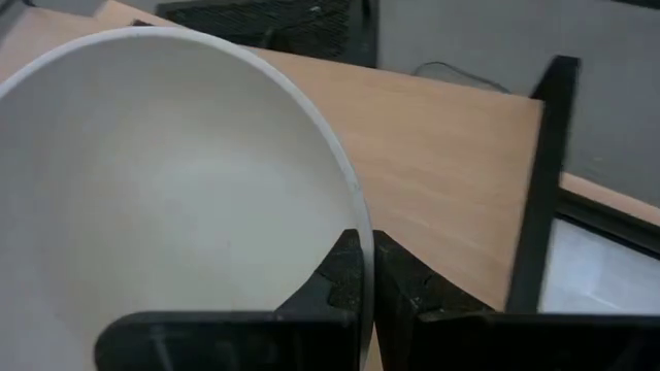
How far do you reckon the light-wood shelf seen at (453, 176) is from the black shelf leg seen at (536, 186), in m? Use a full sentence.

Measured point to point, the light-wood shelf seen at (453, 176) and the black shelf leg seen at (536, 186) are 0.053 metres apart.

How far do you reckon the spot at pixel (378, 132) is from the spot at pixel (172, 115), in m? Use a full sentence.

Measured point to point, the spot at pixel (378, 132) and the spot at pixel (172, 115) are 0.117 metres apart.

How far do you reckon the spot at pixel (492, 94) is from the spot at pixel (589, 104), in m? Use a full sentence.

Measured point to point, the spot at pixel (492, 94) and the spot at pixel (589, 104) are 1.298 metres apart.

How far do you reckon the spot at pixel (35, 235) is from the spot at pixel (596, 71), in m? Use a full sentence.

Measured point to point, the spot at pixel (35, 235) and the spot at pixel (596, 71) are 1.607 metres apart.

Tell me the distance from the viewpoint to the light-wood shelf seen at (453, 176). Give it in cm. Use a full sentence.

Measured from the camera, the light-wood shelf seen at (453, 176) is 18.7 centimetres away.

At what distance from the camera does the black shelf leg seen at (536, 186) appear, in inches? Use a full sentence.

From where the picture was taken, the black shelf leg seen at (536, 186) is about 5.4 inches away.

